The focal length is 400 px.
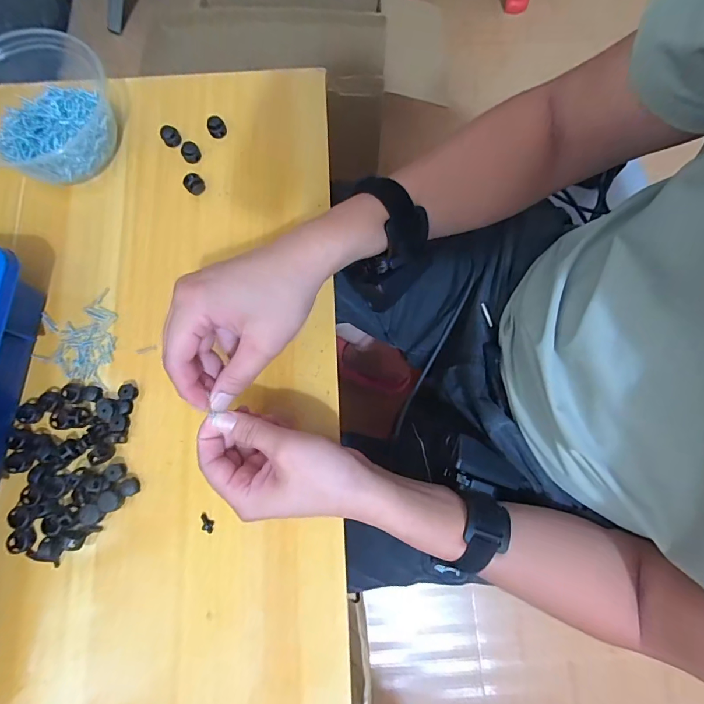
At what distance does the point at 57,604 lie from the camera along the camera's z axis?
0.315 m

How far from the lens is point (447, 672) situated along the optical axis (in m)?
0.734

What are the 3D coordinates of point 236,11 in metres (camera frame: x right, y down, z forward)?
(-0.176, -0.519, 0.608)

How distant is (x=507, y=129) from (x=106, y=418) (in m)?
0.388

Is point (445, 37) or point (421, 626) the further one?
point (445, 37)

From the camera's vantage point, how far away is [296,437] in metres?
0.271

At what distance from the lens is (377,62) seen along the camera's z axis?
2.167ft

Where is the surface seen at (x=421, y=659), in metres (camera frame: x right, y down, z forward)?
(0.128, 0.567, 0.735)

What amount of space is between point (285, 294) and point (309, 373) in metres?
0.103

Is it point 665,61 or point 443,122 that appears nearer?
point 665,61

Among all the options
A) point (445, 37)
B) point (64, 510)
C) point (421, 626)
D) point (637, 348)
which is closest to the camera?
point (637, 348)

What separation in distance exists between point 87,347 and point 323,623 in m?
0.301

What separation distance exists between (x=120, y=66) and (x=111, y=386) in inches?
47.51

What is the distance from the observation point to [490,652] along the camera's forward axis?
73.3 centimetres

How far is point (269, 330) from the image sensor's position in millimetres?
255

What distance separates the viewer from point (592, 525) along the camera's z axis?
13.01 inches

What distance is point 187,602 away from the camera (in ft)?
1.018

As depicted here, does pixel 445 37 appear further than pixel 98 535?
Yes

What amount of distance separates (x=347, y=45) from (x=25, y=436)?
692mm

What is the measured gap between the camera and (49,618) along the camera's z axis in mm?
313

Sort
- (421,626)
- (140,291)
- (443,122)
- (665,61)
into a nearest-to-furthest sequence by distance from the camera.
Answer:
(665,61) → (140,291) → (421,626) → (443,122)

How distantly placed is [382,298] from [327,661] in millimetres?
282

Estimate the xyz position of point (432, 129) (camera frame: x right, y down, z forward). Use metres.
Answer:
(0.175, -0.488, 0.872)
